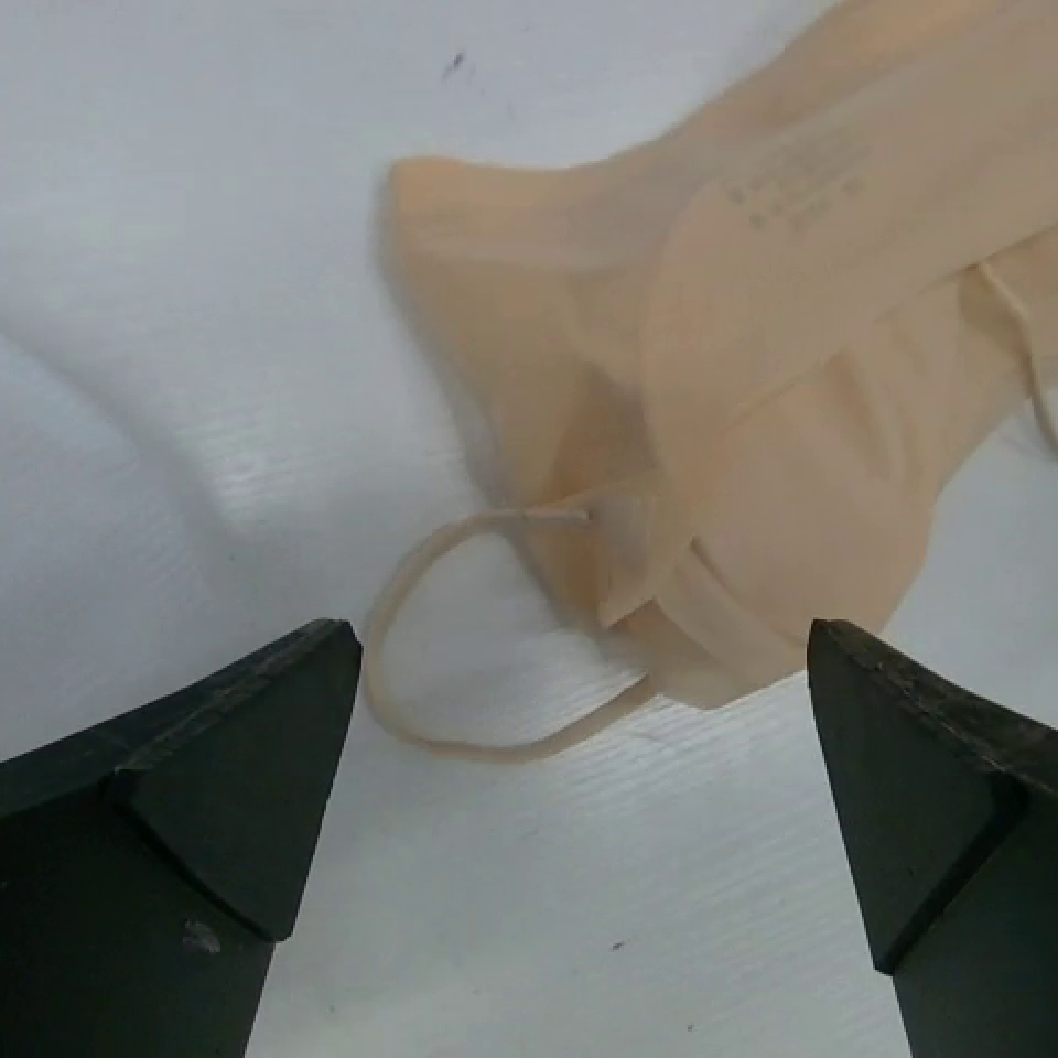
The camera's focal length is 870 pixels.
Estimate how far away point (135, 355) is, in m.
0.199
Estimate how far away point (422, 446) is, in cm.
22.0
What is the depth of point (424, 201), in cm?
21.9
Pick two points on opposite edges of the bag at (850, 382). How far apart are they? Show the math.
Real size ≈ 14.7 cm
Opposite edges: (743, 82), (918, 569)
Apparent size = √((918 − 743)² + (569 − 82)²) = 517 px
